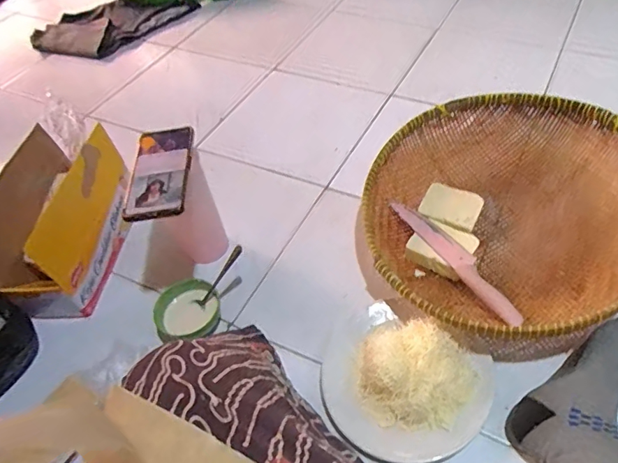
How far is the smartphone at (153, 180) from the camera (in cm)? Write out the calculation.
Edges: (165, 129), (151, 219)
Physical span across the line of sight ≈ 12.3 cm
Apparent span = √((165 − 151)² + (219 − 129)²) = 91 px
Focal length ≈ 470 px
Depth = focal length × physical span ÷ apparent span = 470 × 12.3 ÷ 91 = 63.5 cm
